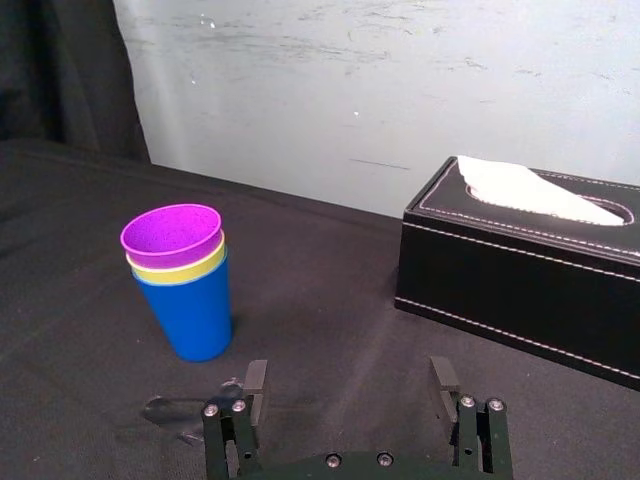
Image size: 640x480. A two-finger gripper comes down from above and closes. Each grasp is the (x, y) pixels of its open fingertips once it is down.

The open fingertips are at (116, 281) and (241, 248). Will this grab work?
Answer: Yes

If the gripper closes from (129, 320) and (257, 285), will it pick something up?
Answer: No

